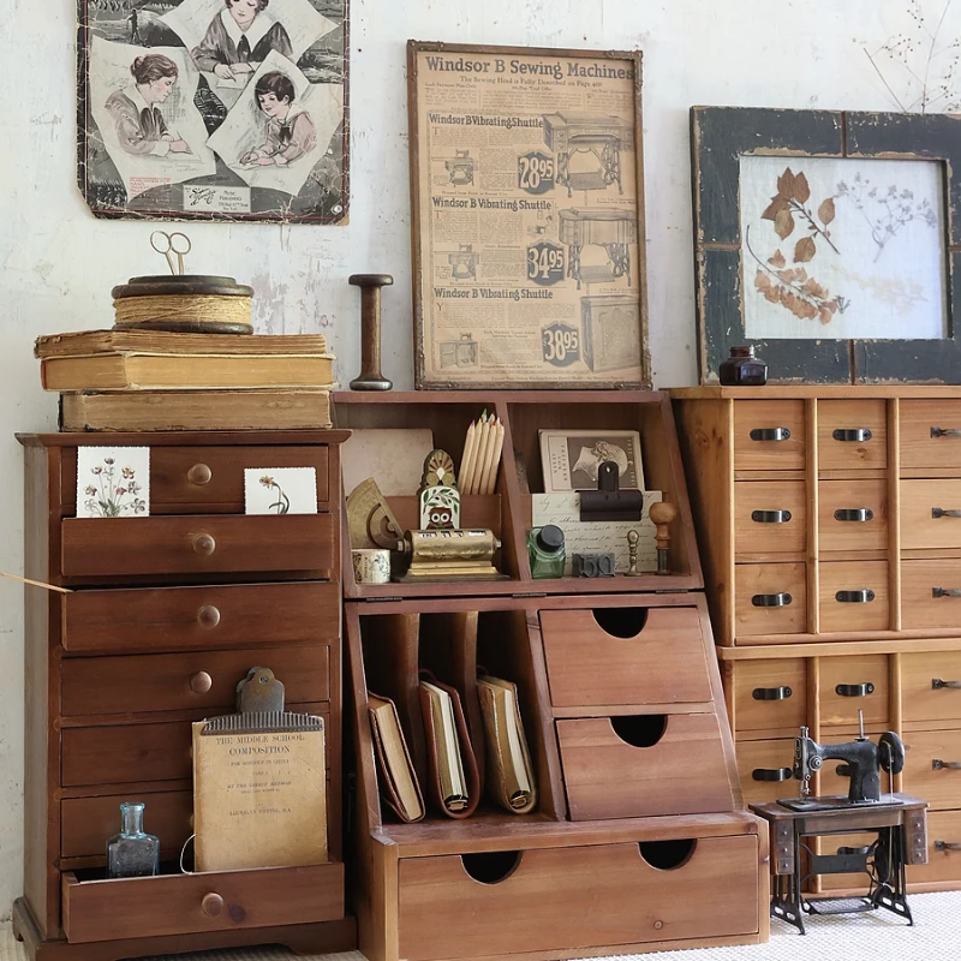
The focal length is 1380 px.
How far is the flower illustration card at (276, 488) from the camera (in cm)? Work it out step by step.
Edges: (244, 491), (317, 490)
True size ≈ 16.1 cm
Size in pixels = √((317 - 244)² + (491 - 490)²) = 73 px
Distance from the camera = focal length × true size / size in pixels = 1380 × 16.1 / 73 = 304.4 cm
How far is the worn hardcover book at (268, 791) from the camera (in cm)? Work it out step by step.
Edges: (257, 711), (257, 869)
True size ≈ 33.8 cm
Size in pixels = 869 - 711 = 158 px
Distance from the camera = focal length × true size / size in pixels = 1380 × 33.8 / 158 = 295.2 cm
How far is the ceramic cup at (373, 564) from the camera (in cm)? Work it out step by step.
Edges: (352, 566), (391, 566)
True size ≈ 9.2 cm
Size in pixels = 391 - 352 = 39 px
Distance from the camera = focal length × true size / size in pixels = 1380 × 9.2 / 39 = 325.5 cm
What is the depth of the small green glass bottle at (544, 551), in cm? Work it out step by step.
Edges: (547, 524), (547, 579)
True size ≈ 13.6 cm
Size in pixels = 579 - 524 = 55 px
Distance from the camera = focal length × true size / size in pixels = 1380 × 13.6 / 55 = 341.2 cm
